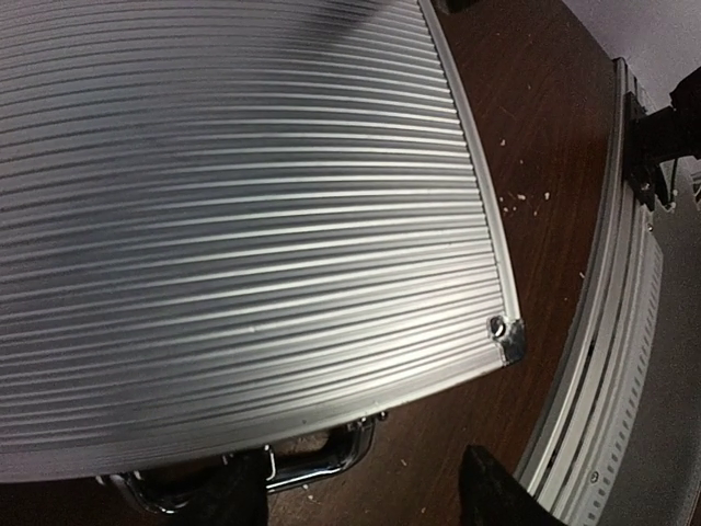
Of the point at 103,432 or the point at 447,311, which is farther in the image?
the point at 447,311

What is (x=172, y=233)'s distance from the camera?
82mm

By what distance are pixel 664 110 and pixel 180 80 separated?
0.50m

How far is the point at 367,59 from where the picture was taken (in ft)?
0.38

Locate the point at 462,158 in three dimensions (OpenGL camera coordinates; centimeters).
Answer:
(3.8, 4.3, -12.8)

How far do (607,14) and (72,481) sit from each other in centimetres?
75.6

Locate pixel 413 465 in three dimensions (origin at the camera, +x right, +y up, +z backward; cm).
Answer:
(2.7, -9.7, -16.9)

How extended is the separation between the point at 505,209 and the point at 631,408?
23.6 cm

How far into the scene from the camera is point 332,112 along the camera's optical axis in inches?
4.23

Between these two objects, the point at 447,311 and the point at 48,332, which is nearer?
the point at 48,332

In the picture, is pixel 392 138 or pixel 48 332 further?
pixel 392 138

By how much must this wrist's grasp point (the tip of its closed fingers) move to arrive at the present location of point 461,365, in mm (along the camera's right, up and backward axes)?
(32, 24, -20)

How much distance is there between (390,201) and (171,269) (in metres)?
0.07

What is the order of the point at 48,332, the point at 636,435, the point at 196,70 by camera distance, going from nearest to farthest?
the point at 48,332, the point at 196,70, the point at 636,435

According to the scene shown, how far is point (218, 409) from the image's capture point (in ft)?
0.27

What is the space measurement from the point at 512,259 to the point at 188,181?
7.63 inches

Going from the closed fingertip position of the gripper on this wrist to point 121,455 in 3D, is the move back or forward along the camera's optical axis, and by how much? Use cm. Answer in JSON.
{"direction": "back", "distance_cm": 2.5}

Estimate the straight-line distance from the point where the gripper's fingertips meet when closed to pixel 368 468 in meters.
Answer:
0.08

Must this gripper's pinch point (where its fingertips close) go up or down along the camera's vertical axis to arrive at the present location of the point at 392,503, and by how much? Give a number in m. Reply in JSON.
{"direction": "down", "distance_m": 0.062}

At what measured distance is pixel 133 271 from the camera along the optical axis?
0.252ft

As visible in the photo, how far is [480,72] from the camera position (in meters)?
0.24

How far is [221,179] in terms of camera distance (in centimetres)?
9.0

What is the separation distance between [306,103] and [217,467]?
0.464ft

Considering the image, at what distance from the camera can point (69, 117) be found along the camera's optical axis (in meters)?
0.07

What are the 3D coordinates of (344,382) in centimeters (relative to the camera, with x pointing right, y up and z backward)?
(-0.4, -2.9, -9.6)

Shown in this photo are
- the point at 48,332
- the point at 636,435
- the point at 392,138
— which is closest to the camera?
the point at 48,332

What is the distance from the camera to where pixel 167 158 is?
0.275 ft
